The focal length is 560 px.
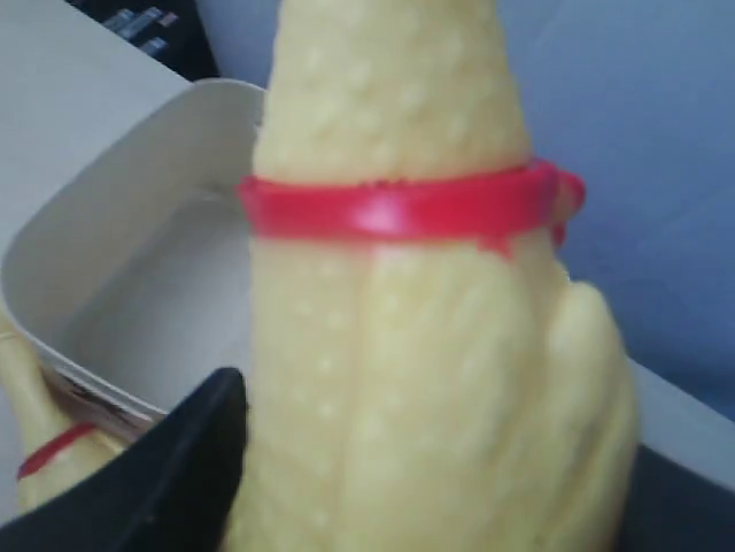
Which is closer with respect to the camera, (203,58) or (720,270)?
(720,270)

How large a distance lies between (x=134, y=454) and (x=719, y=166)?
61.9 cm

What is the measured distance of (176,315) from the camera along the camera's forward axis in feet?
1.559

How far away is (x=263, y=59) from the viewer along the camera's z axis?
30.35 inches

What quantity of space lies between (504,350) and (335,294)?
0.069ft

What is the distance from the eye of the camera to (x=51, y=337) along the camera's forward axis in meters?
0.426

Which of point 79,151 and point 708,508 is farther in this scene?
point 79,151

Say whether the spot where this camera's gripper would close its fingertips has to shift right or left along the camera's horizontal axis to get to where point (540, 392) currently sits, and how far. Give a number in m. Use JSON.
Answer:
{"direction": "right", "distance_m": 0.019}

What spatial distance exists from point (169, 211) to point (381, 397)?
1.611 feet

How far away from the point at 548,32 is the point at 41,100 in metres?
0.484

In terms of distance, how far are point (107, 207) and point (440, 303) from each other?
418 mm

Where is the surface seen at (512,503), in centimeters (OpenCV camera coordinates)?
(1.7, 2.9, 6.5)

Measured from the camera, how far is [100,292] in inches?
18.17

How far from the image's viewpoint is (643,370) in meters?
0.651

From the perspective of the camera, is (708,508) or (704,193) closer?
(708,508)

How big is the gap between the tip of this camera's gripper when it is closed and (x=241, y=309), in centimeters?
39.4

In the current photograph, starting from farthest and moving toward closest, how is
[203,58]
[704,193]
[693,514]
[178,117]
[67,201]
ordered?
1. [203,58]
2. [704,193]
3. [178,117]
4. [67,201]
5. [693,514]

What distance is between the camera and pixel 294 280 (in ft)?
0.238

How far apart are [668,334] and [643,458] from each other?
0.754m

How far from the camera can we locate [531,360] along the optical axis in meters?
0.067

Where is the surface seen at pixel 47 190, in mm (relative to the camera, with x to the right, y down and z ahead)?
(-276, -54, 495)

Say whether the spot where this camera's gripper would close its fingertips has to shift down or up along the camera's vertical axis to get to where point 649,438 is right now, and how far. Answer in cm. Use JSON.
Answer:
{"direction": "down", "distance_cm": 16.3}

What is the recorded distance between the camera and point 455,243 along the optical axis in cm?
6.7

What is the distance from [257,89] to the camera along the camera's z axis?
46.9 cm

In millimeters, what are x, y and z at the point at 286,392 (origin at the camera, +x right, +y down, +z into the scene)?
(-10, 18, 74)

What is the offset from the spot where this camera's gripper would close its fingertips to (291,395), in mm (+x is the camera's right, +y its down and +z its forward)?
(-11, -15, -47)

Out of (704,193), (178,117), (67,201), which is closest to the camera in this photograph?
(67,201)
